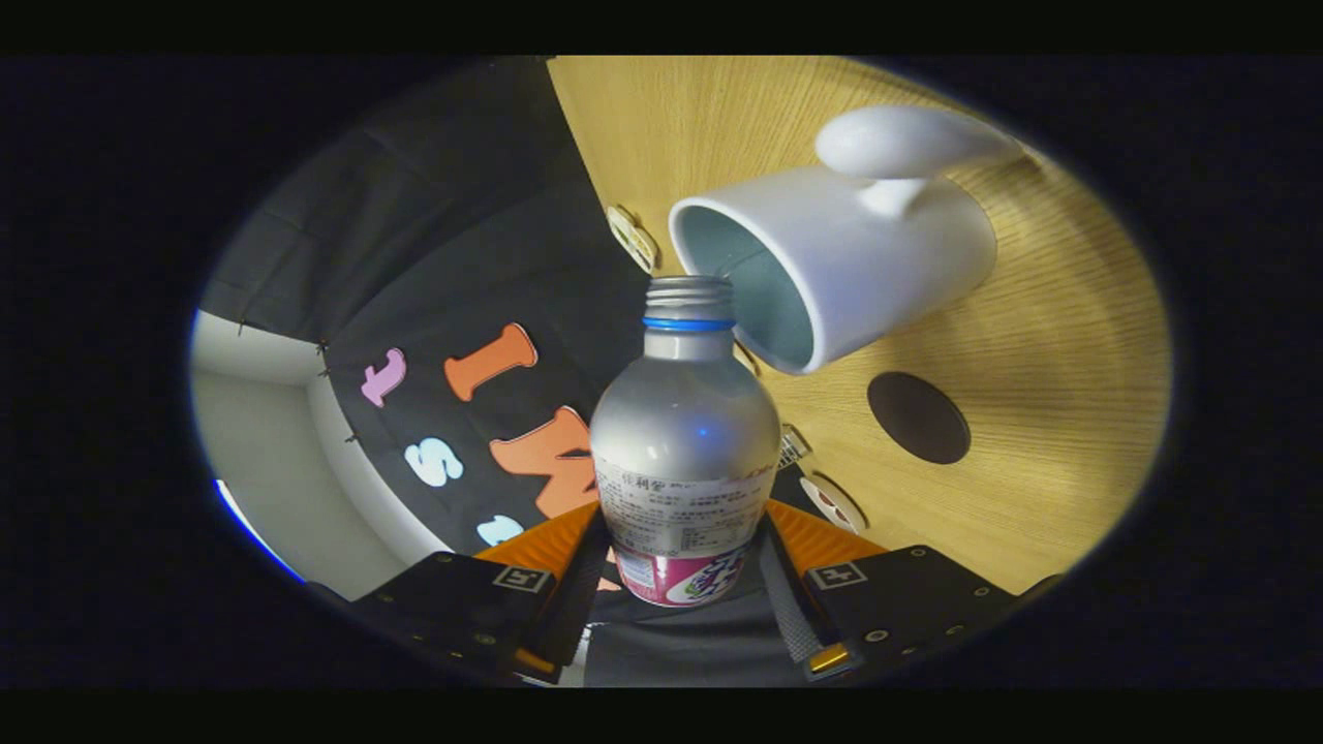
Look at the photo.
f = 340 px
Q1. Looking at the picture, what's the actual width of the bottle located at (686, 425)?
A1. roughly 6.0 cm

